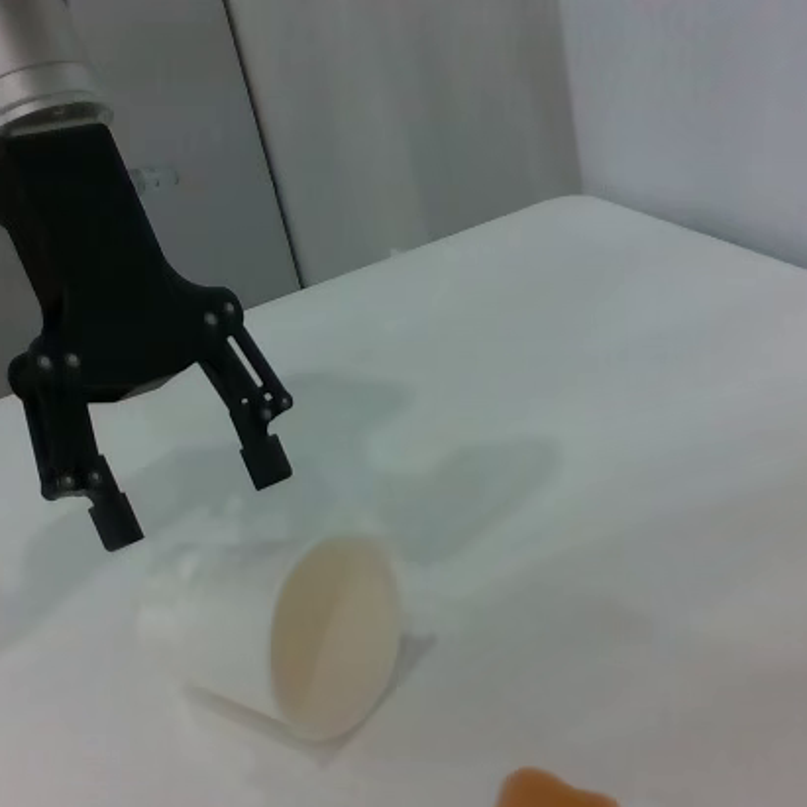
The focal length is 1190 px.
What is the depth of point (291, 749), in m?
0.433
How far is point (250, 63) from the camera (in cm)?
157.6
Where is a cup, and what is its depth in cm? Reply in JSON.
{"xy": [315, 609], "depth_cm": 43.2}
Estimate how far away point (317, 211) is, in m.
1.545
